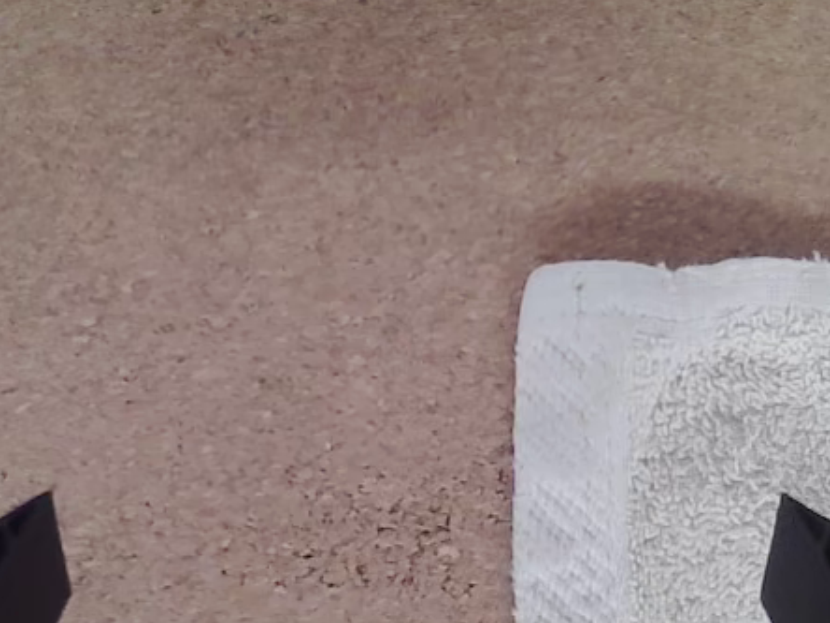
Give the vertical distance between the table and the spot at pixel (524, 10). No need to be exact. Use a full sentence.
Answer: Measured up from the table, the spot at pixel (524, 10) is at 0 mm.
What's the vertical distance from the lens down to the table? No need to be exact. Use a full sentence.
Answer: The camera is 156 mm above the table.
